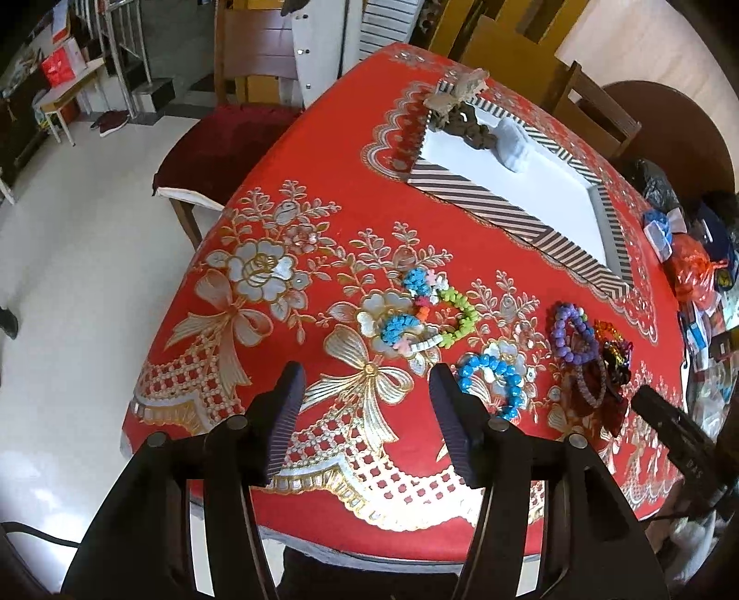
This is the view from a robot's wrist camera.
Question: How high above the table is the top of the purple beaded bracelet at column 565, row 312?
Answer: 1.0 inches

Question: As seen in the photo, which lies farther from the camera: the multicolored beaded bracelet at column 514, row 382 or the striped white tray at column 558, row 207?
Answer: the striped white tray

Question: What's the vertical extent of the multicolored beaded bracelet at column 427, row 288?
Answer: 0.6 inches

